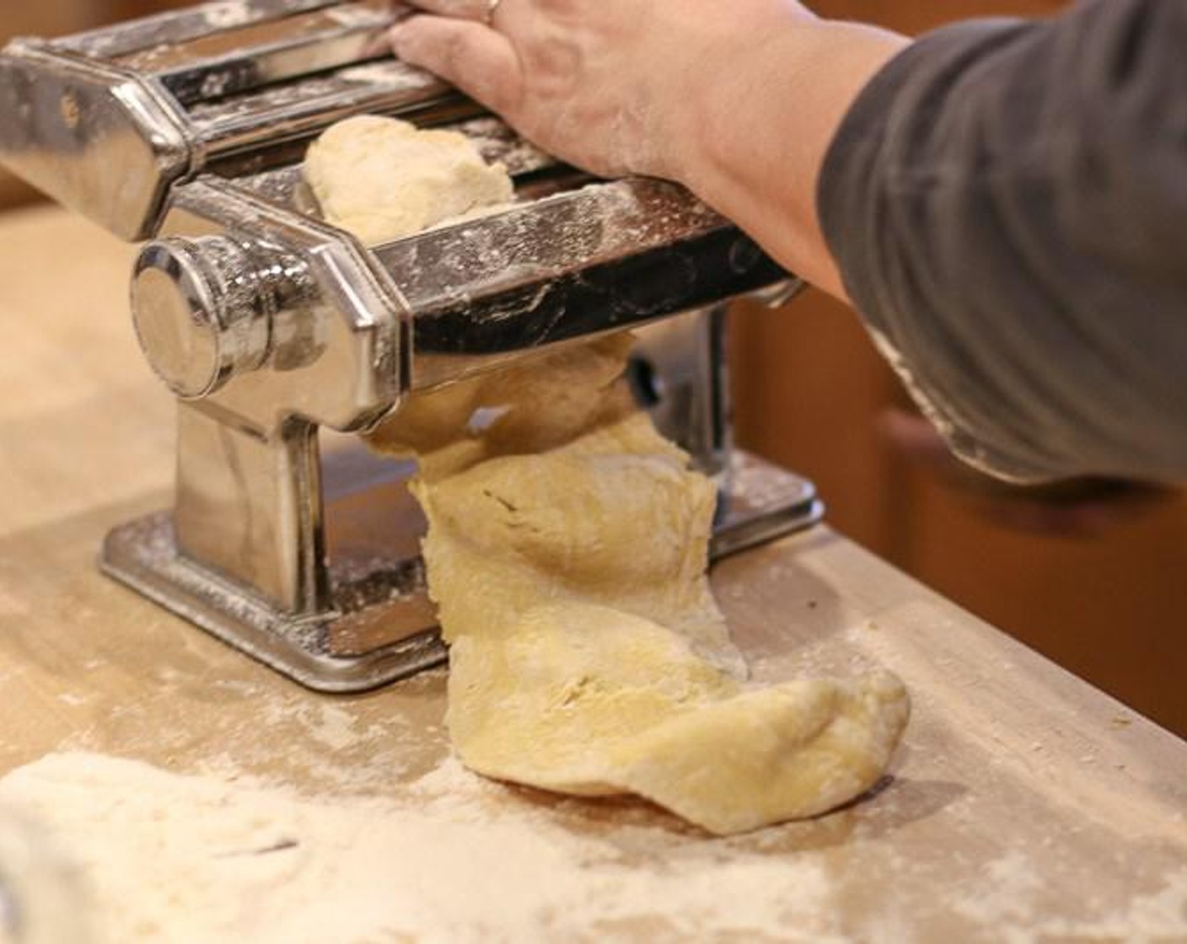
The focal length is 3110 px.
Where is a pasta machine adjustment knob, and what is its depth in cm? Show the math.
Location: (203, 310)
Endpoints: (192, 398), (212, 237)
Size in the image = sqrt((212 - 192)**2 + (398 - 237)**2) = 162 px
True size ~ 5.0 cm
Distance = focal length * true size / size in the image = 3110 * 5.0 / 162 = 96.0 cm
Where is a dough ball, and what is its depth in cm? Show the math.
Location: (399, 177)
Endpoints: (304, 170), (511, 185)
Size in the image = sqrt((511 - 304)**2 + (185 - 170)**2) = 208 px
True size ~ 6.8 cm
Distance = focal length * true size / size in the image = 3110 * 6.8 / 208 = 101.7 cm
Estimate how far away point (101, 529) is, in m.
1.14
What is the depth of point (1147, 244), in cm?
81.4
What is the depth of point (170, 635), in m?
1.06
